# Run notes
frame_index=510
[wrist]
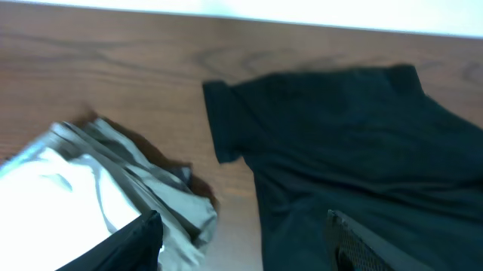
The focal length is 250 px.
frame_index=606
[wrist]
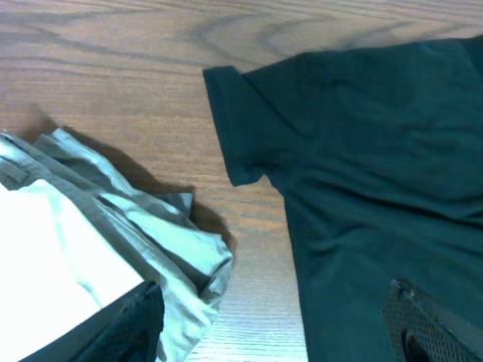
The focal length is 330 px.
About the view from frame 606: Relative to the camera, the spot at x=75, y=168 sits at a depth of 0.370 metres.
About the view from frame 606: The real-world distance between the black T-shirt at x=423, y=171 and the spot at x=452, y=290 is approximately 0.145 metres.
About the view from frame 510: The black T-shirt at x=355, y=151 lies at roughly 0.426 metres from the camera.
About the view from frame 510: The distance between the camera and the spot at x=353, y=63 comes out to 0.475 metres.
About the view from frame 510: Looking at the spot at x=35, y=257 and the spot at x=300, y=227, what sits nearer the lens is the spot at x=35, y=257.
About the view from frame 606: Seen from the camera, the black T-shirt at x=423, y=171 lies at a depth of 0.383 metres.
